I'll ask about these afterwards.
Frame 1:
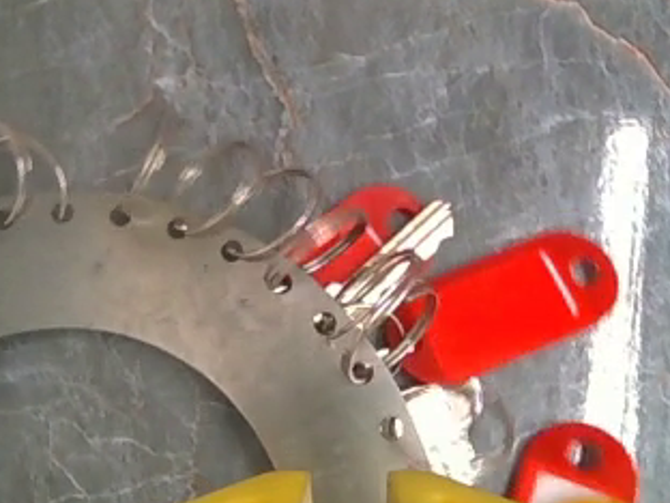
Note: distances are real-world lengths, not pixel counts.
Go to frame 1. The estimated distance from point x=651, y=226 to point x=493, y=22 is 2 inches.
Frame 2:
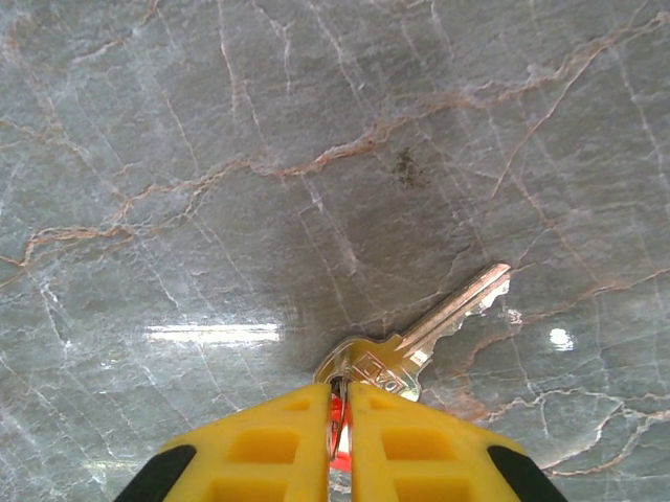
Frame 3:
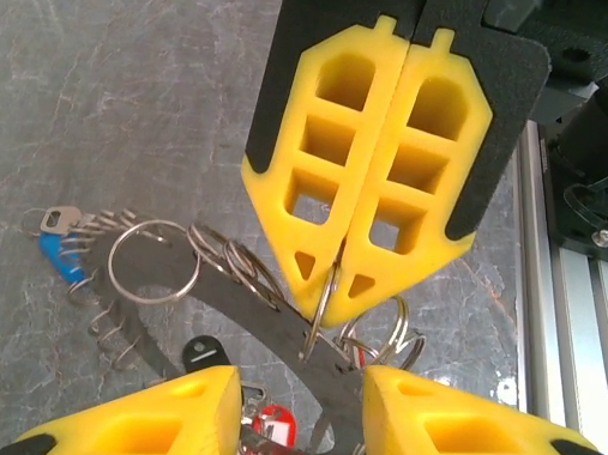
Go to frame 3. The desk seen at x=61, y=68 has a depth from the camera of 15 inches.
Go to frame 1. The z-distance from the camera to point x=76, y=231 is 7 inches.
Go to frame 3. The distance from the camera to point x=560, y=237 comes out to 14 inches.
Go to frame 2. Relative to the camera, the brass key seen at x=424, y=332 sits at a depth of 4 inches.
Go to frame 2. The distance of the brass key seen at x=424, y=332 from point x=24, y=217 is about 4 inches.
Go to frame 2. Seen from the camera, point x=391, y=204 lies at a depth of 3 inches.
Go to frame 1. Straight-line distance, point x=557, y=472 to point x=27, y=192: 5 inches.
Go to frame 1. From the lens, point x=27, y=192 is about 7 inches away.
